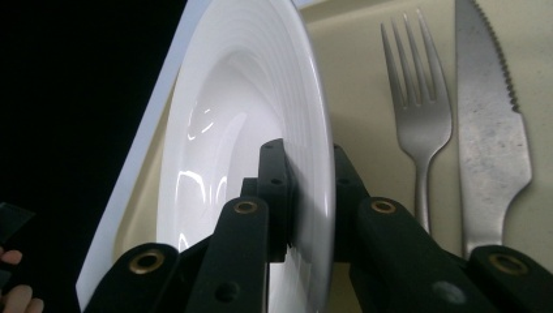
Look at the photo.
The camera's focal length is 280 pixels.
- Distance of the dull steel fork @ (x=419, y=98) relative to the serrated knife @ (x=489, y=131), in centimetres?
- I get 3.3 centimetres.
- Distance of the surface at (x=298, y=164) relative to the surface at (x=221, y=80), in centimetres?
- I get 12.8 centimetres.
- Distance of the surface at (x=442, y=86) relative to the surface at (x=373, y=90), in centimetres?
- I get 3.5 centimetres.
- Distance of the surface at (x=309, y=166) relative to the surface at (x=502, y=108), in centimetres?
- I get 8.5 centimetres.
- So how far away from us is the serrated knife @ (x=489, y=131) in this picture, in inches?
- It's 4.3 inches away.
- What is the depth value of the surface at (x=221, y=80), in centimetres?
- It's 19.2 centimetres away.
